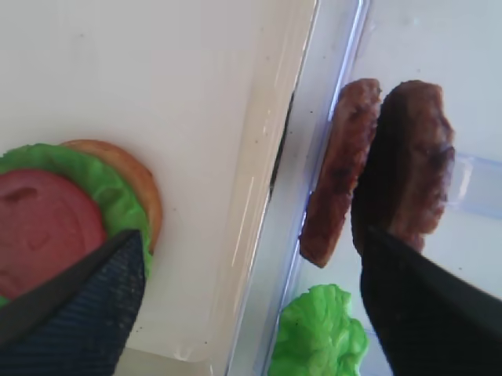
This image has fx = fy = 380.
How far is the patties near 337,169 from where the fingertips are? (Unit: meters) roughly 0.047 meters
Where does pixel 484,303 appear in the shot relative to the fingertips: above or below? below
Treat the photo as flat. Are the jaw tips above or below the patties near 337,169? below
